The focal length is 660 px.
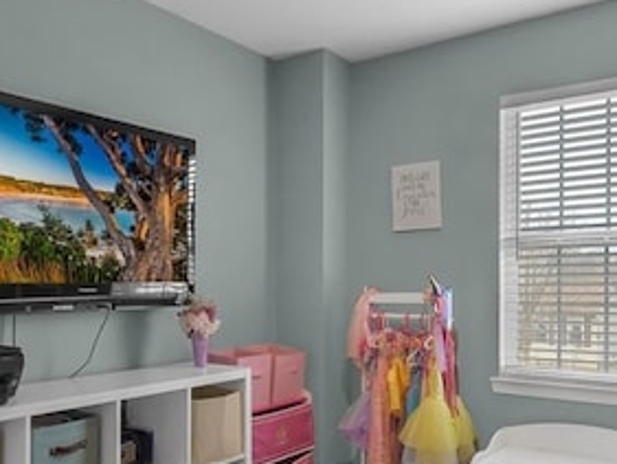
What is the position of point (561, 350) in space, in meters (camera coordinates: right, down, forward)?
(1.29, 0.62, 3.38)

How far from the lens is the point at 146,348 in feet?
10.3

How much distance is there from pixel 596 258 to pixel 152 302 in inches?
86.0

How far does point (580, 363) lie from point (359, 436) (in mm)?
1208

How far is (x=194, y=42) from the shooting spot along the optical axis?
3.58 metres

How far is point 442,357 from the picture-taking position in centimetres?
334

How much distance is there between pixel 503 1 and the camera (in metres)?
3.34

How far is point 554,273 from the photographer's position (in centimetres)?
343

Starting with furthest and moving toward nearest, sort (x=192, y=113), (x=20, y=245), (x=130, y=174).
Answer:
(x=192, y=113) → (x=130, y=174) → (x=20, y=245)

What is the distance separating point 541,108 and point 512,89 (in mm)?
191

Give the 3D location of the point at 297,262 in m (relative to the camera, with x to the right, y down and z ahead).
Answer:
(-0.07, 0.20, 3.96)

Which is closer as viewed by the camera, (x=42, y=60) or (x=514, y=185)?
(x=42, y=60)

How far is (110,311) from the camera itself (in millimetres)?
2974

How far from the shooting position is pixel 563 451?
126 inches

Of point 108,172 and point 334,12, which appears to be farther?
point 334,12

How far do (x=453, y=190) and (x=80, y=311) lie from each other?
2109 mm

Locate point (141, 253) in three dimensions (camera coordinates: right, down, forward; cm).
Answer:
(-78, 11, 301)

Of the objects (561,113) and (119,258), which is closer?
(119,258)

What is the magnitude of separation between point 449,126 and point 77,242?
2142mm

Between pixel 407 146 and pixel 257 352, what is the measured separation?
148cm

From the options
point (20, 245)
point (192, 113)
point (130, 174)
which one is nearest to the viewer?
point (20, 245)

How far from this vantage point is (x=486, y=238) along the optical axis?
11.9 feet

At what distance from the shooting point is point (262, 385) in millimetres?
3333
